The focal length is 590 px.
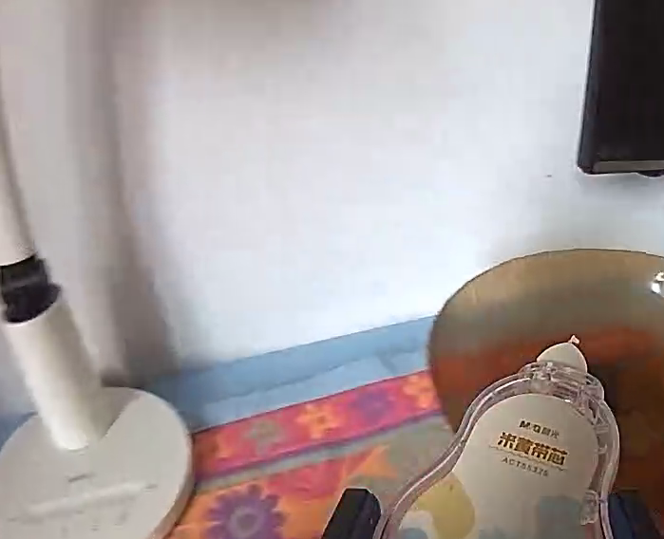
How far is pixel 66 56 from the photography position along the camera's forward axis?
1.105 feet

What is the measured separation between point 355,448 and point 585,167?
23.3cm

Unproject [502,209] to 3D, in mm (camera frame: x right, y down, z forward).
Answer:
(137, -51, 464)

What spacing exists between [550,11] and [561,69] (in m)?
0.05

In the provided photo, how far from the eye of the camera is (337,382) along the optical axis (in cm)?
40.5

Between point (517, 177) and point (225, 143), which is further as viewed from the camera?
point (517, 177)

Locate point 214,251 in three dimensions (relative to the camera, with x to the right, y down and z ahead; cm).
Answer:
(-8.7, -1.4, 42.4)

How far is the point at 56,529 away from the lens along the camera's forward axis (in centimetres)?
29.9

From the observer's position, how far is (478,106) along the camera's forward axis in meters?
0.42

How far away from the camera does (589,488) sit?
0.376 ft

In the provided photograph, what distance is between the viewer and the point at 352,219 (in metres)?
0.44

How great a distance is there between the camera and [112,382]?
447mm

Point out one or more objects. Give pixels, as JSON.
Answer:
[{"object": "clear pear-shaped correction tape", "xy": [500, 527]}]

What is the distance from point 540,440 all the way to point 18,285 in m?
0.30

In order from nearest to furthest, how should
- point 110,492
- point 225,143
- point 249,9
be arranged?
point 110,492 < point 249,9 < point 225,143

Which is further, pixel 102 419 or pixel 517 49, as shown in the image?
pixel 517 49

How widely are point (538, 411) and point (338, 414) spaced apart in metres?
0.26

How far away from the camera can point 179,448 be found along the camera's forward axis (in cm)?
35.0
